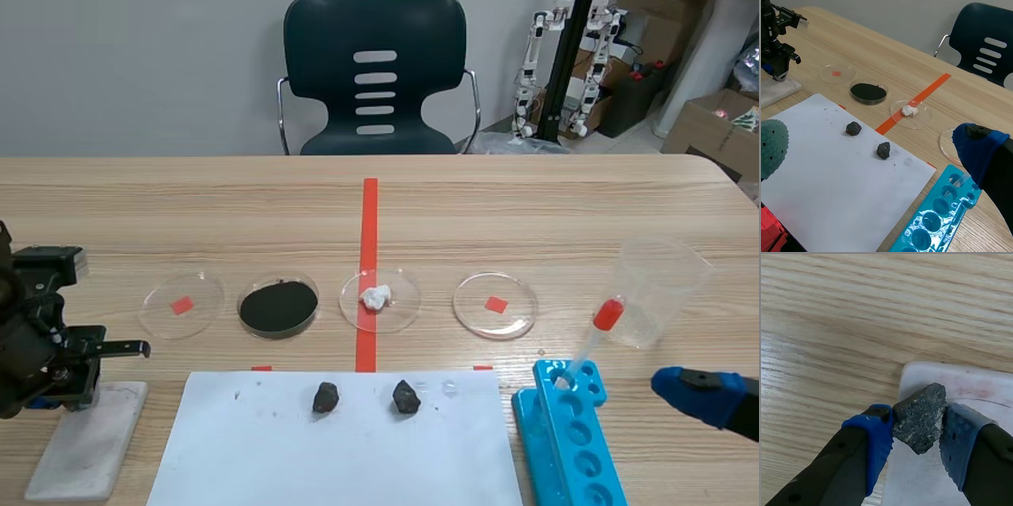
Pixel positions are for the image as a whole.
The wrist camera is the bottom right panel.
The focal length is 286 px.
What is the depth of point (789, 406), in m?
0.141
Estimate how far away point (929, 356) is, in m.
0.120
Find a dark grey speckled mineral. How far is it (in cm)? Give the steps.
Position in the image: (919, 419)
Edges: (892, 411), (941, 421)
Span in pixels = √((941 - 892)² + (421 - 411)²) = 50 px
True span ≈ 2.2 cm
Depth = focal length · true span / span in pixels = 286 · 2.2 / 50 = 12.6 cm
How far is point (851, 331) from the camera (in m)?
0.118
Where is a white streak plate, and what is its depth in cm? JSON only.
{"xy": [999, 408], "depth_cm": 11.9}
